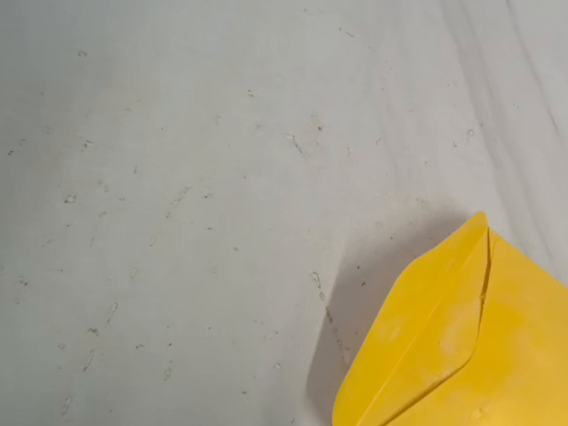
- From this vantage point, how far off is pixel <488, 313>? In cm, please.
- roughly 18.7 cm
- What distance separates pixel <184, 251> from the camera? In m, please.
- roughly 0.210 m
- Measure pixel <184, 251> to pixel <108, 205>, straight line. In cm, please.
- roughly 3.7 cm
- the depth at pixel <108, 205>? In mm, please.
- roughly 221 mm
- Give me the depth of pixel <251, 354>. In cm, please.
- roughly 19.0 cm
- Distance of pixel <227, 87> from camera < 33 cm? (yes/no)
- yes
